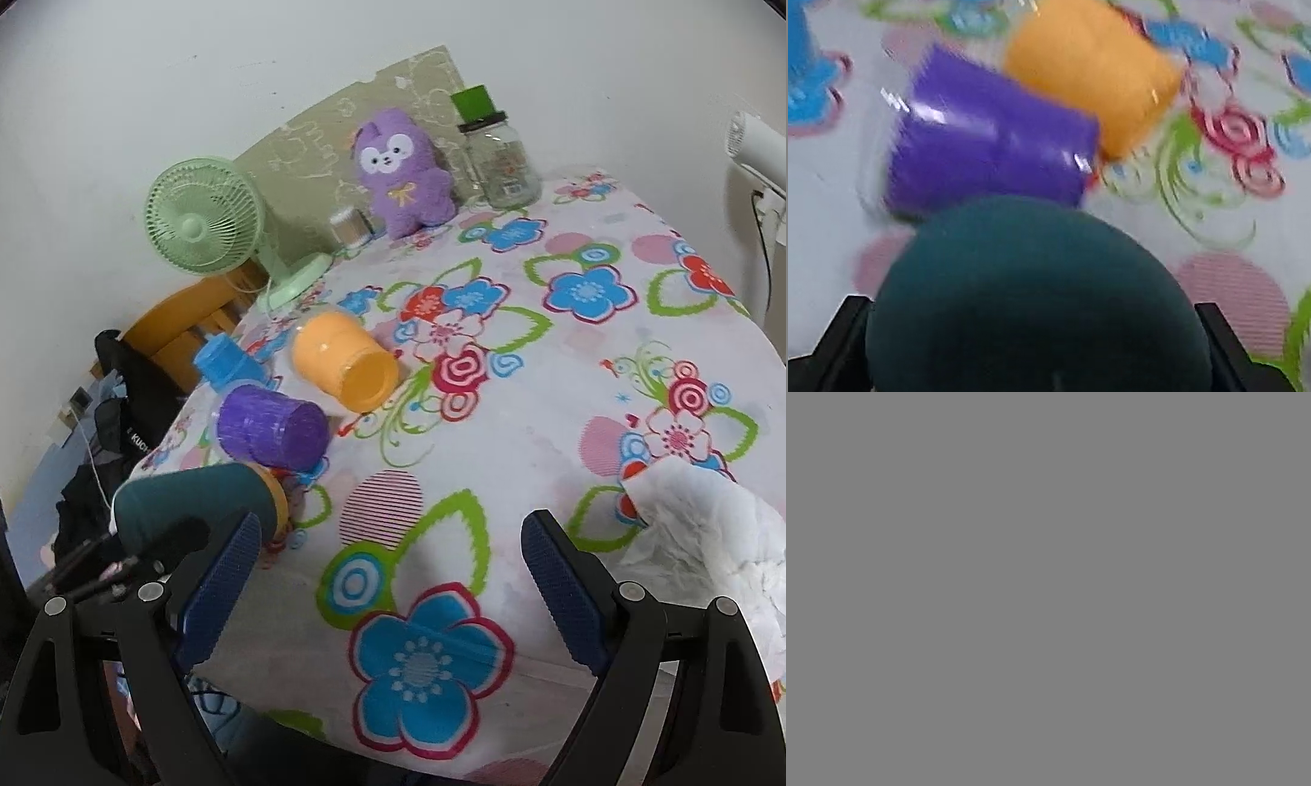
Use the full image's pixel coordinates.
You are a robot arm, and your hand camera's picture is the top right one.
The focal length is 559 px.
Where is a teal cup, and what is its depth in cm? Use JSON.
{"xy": [1036, 355], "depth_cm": 8.4}
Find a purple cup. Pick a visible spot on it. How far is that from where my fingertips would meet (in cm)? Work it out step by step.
Where the fingertips would meet: pixel (1024, 305), depth ≈ 13.1 cm
Purple cup: pixel (990, 139), depth ≈ 19.4 cm
Ahead = object depth - fingertip depth = 19.4 - 13.1 = 6.3 cm
Right of the fingertips ≈ -1.2 cm
Down from the fingertips ≈ -4.2 cm
Total distance = √(ahead² + right² + down²) = √(6.3² + (-1.2)² + (-4.2)²) = 7.7 cm
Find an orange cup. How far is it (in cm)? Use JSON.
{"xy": [1093, 61], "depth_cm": 24.6}
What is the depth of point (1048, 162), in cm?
19.9
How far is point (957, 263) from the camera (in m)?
0.090
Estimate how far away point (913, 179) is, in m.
0.195
